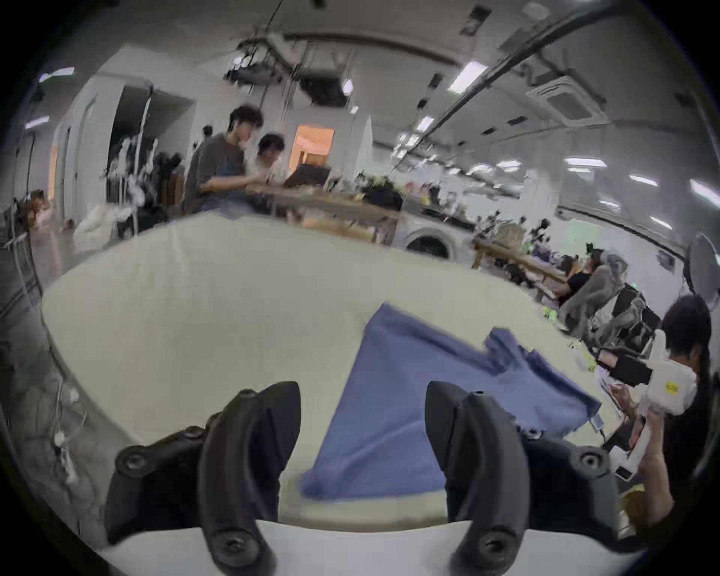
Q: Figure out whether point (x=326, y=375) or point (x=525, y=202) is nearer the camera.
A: point (x=326, y=375)
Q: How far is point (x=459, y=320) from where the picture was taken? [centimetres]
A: around 55.6 centimetres
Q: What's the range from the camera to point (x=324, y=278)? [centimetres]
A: around 56.5 centimetres
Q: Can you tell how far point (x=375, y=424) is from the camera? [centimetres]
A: around 23.6 centimetres
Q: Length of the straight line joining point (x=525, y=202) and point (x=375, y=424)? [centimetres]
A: around 743.7 centimetres
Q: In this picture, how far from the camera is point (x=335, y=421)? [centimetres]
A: around 22.9 centimetres
